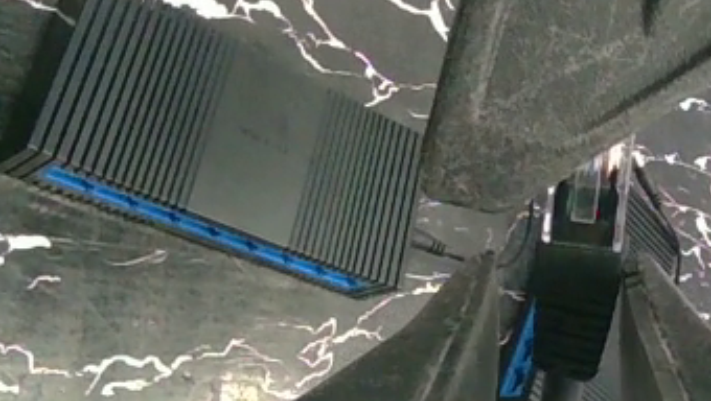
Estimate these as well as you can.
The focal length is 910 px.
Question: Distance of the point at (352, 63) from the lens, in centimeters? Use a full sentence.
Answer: The point at (352, 63) has a depth from the camera of 39.3 centimeters.

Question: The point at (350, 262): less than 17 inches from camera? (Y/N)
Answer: Y.

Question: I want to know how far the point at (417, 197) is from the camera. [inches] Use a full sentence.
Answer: From where the picture was taken, the point at (417, 197) is about 14.3 inches away.

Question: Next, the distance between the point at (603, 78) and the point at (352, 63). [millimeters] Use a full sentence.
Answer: The segment joining the point at (603, 78) and the point at (352, 63) has a length of 286 millimeters.

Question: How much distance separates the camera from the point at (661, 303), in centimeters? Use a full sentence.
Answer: The point at (661, 303) has a depth from the camera of 11.2 centimeters.

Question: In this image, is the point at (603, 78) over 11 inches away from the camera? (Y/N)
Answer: N.

